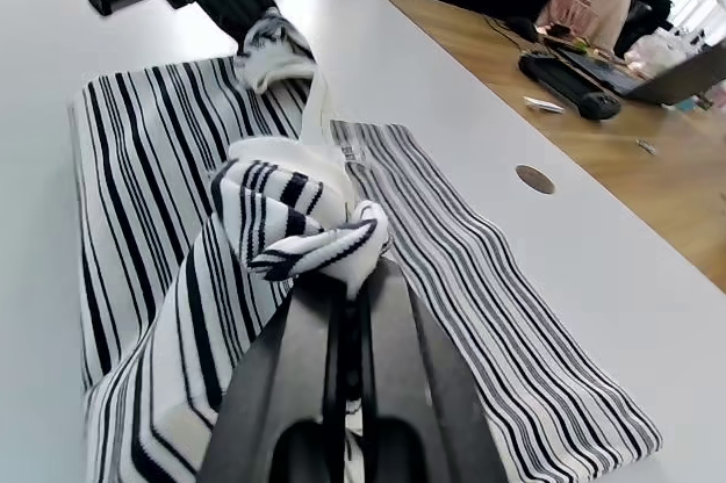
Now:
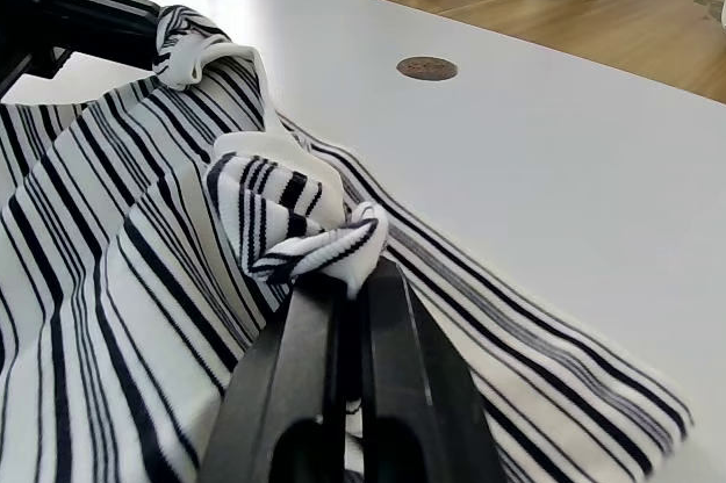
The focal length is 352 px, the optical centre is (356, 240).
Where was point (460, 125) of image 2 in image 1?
[555, 235]
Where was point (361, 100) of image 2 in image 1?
[492, 187]
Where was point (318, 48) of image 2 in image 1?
[460, 128]
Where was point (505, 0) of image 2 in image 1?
[587, 138]
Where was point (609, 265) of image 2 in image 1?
[633, 363]
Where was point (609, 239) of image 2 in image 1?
[635, 348]
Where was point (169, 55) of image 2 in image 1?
moved
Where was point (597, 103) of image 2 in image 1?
[640, 254]
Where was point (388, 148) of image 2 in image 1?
[511, 233]
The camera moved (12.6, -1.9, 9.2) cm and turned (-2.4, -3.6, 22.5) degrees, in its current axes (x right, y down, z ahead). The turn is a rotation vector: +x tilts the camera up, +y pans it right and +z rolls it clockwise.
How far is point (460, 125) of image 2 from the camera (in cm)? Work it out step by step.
In image 1: (555, 235)
Lens distortion: small
Without the rotation = (555, 235) rotated by (2.4, 3.6, -22.5) degrees = (565, 137)
Disparity in x = 565 − 460 = 105 px
Pixels from centre = 565 − 356 = 209 px
Depth = (focal length × move right − pixels from centre × move ahead) / disparity = (352 × 12.6 − 209 × 9.2) / 105 = (4435.2 − 1922.8) / 105 = 2512.4 / 105 = 23.9 cm
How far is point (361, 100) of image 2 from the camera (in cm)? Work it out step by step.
In image 1: (492, 187)
Lens distortion: small
Without the rotation = (492, 187) rotated by (2.4, 3.6, -22.5) degrees = (484, 116)
Disparity in x = 484 − 361 = 123 px
Pixels from centre = 484 − 356 = 128 px
Depth = (focal length × move right − pixels from centre × move ahead) / disparity = (352 × 12.6 − 128 × 9.2) / 123 = (4435.2 − 1177.6) / 123 = 3257.6 / 123 = 26.5 cm
